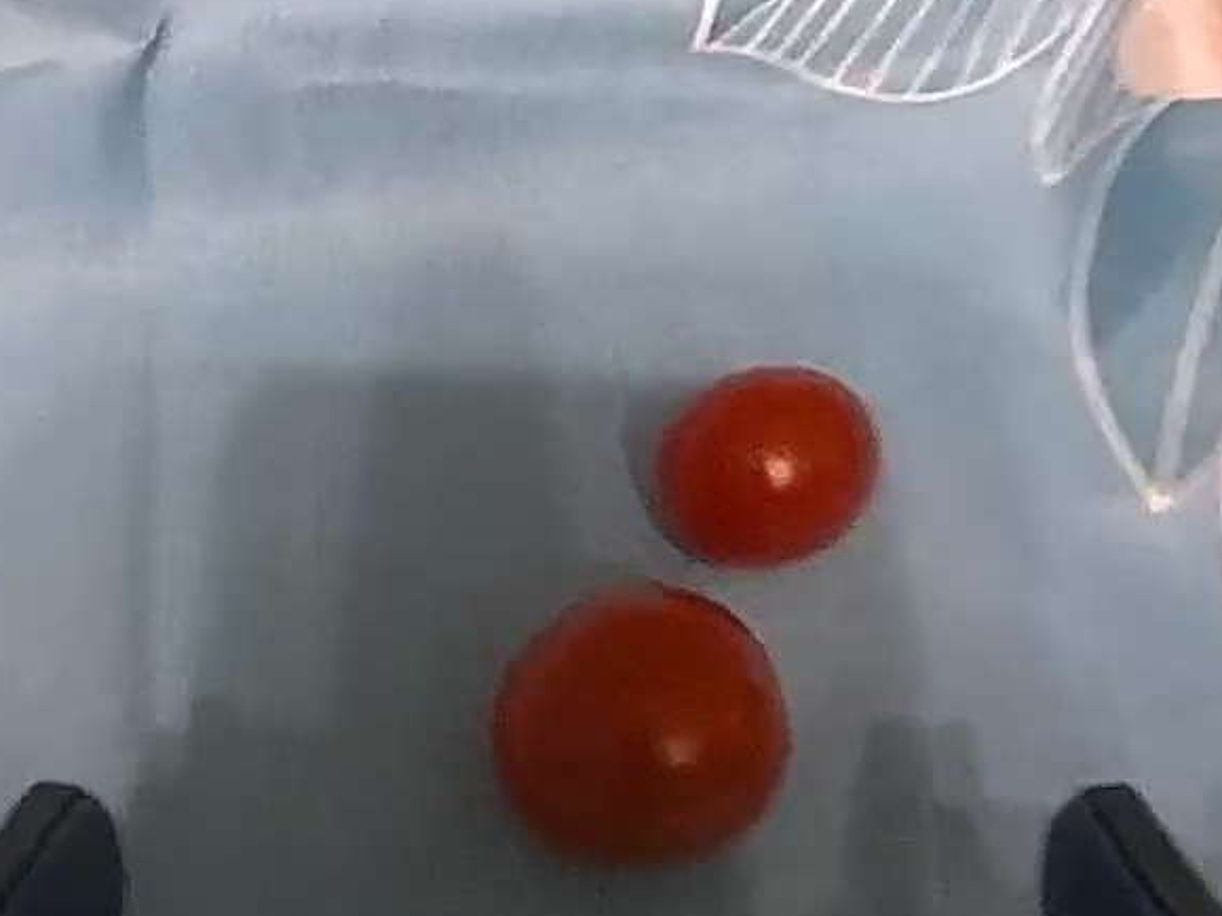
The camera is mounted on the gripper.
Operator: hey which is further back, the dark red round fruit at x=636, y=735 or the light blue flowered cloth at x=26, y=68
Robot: The more distant is the light blue flowered cloth.
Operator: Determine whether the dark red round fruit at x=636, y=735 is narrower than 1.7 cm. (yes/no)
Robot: No
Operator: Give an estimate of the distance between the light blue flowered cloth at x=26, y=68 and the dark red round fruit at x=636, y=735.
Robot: About 12.1 cm, straight-line.
